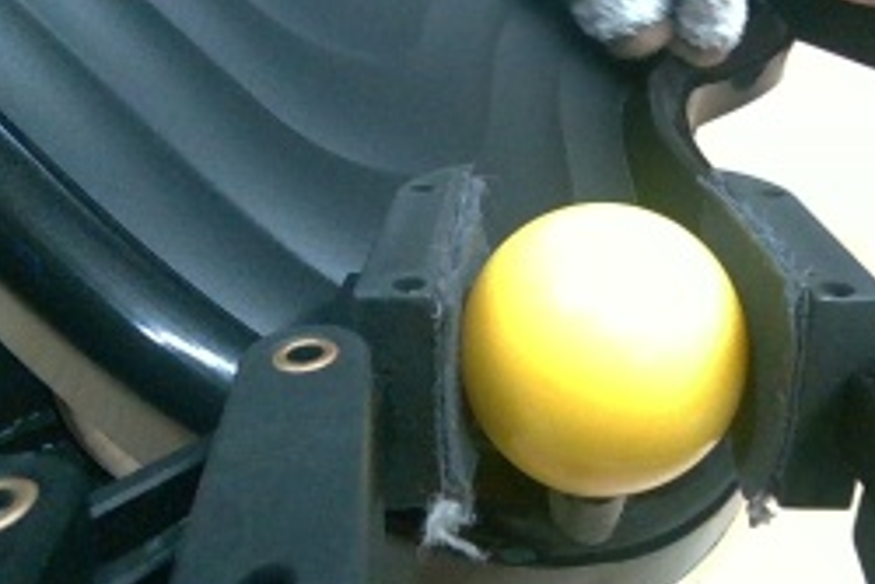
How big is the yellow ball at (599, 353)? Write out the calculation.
Actual size: about 3.4 cm
Edges: (490, 444), (716, 257)
Apparent size = sqrt((716 - 490)^2 + (444 - 257)^2) = 293 px
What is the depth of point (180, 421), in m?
0.087
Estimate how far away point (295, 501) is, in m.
0.055
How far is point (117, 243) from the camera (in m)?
0.108
